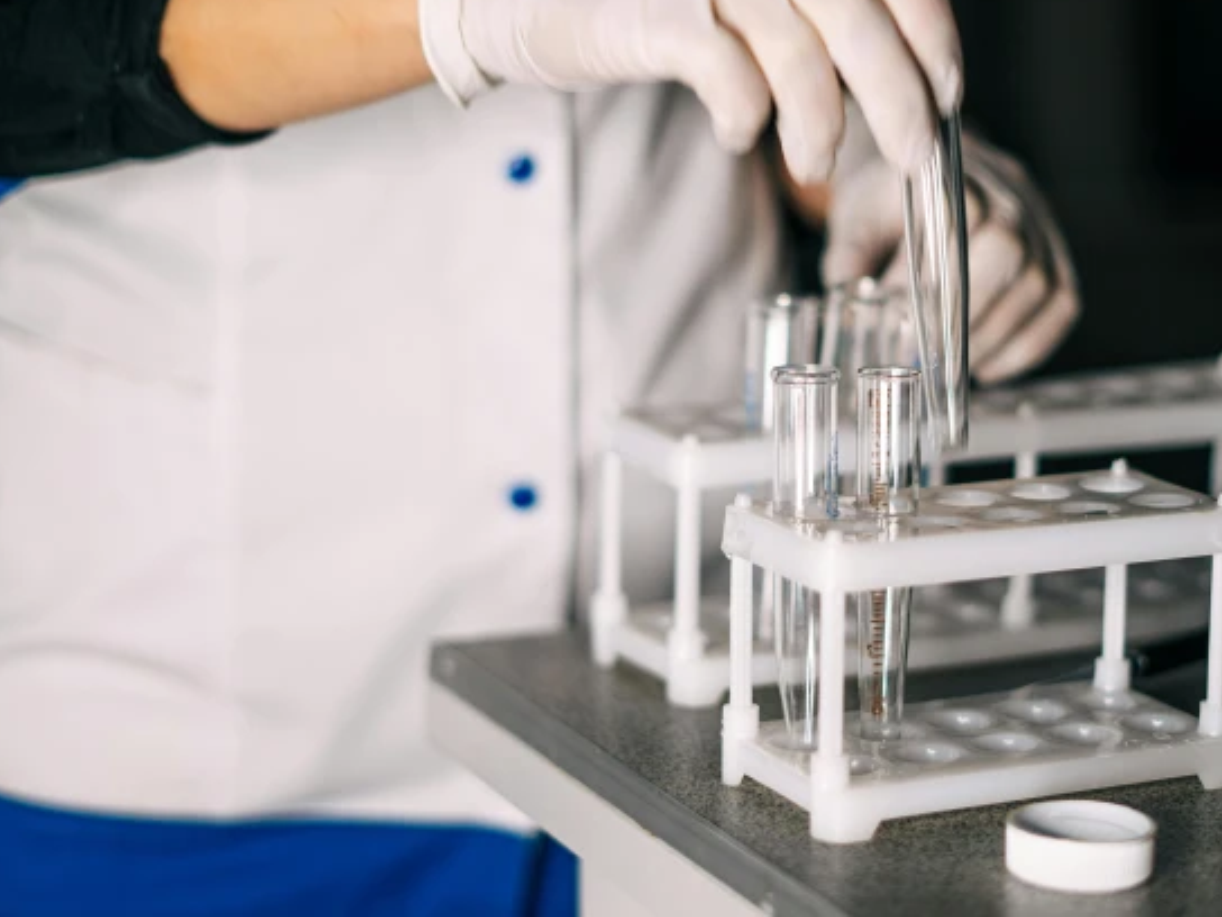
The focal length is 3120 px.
Measured along its longest side, the white plastic lid at (1081,846) is about 0.047 m.
Straight-line distance, the black sleeve at (70,41) to the glass test tube at (805,500): 0.355 m.
Taking its longest dimension, the glass test tube at (805,500) measures about 0.135 m.
